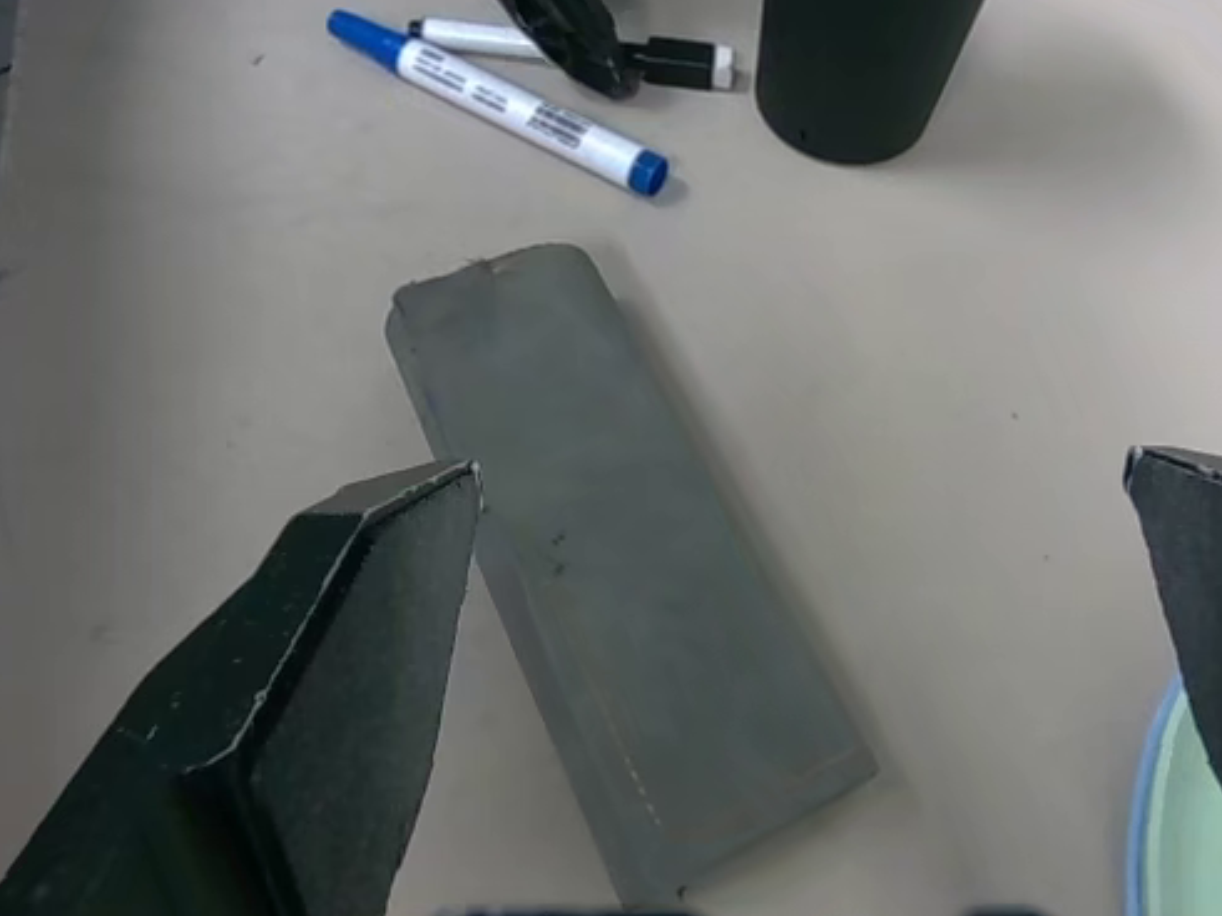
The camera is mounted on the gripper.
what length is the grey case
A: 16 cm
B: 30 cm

A: 16 cm

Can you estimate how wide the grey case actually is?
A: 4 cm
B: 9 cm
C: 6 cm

C: 6 cm

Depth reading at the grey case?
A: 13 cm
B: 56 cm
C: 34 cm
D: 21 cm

D: 21 cm

